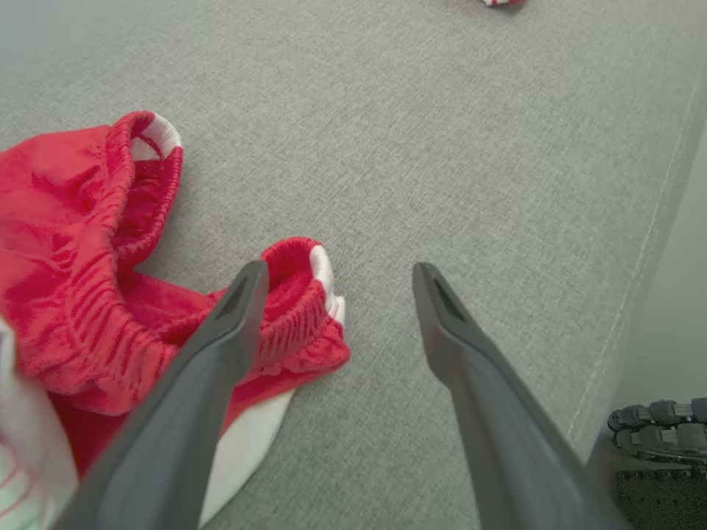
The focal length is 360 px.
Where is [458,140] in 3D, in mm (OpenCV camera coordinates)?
(56, -67, 192)

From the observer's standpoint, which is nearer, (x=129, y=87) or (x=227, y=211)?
(x=227, y=211)

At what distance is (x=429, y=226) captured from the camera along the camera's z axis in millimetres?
168

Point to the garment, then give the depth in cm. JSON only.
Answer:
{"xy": [5, 220], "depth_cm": 12.0}

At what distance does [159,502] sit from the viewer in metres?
0.052

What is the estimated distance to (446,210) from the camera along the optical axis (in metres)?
0.173

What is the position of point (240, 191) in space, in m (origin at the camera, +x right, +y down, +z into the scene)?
(-0.055, -0.036, 0.170)

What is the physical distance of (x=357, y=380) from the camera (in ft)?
0.451

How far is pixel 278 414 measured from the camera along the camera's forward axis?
12.7 cm

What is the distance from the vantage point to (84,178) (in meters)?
0.135

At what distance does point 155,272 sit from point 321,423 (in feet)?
0.307

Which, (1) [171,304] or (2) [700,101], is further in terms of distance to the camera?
(2) [700,101]

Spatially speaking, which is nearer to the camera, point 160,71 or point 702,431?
point 160,71

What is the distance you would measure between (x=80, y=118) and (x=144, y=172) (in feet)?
0.317

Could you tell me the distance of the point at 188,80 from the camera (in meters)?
0.212

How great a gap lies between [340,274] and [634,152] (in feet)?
0.610

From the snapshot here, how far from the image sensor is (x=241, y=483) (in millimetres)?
119

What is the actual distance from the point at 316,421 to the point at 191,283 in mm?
76
